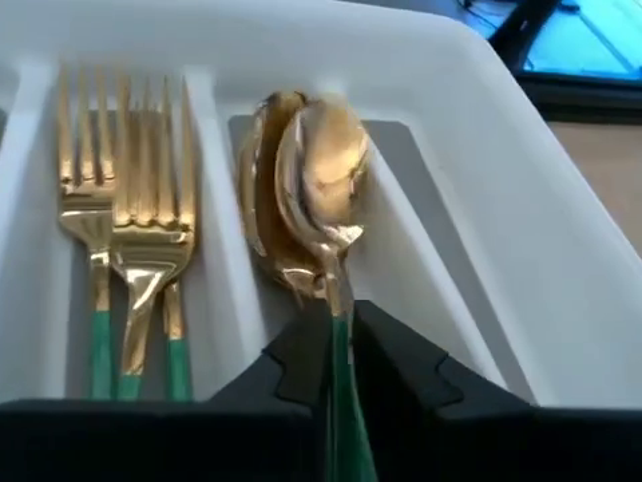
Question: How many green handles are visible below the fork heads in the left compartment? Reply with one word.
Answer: Three

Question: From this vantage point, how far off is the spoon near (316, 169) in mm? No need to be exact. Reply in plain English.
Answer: Close to 133 mm.

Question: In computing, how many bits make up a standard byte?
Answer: Eight bits

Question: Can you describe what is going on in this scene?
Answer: A white cutlery tray holds gold utensils with green handles, with forks in one compartment and spoons in another. Dark gripper fingers at the bottom of the view are around the green handle of a spoon. Part of a screen and a tan surface can be seen beyond the tray.

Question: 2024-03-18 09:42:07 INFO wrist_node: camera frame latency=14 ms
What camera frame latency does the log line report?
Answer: The log line reports a camera frame latency of 14 ms.

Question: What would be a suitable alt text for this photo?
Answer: A dark gripper reaches into a white organizer tray of gold and green cutlery.

